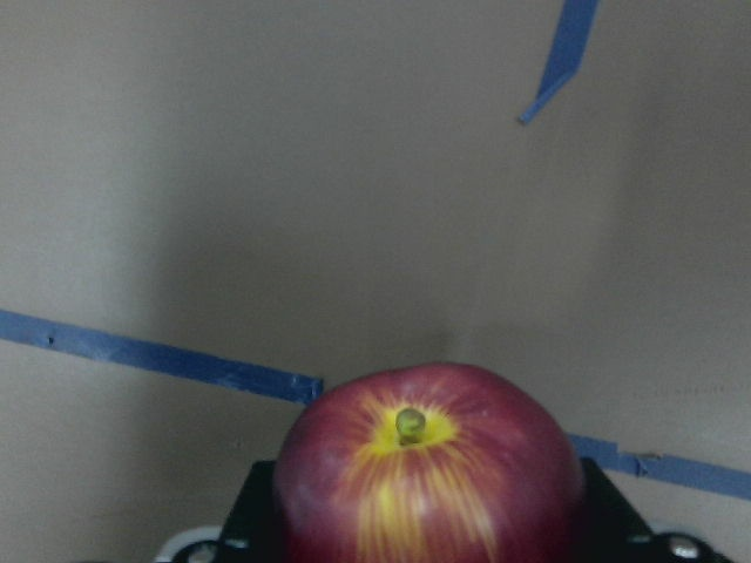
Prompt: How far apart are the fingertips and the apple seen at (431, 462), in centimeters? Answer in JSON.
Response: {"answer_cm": 5.4}

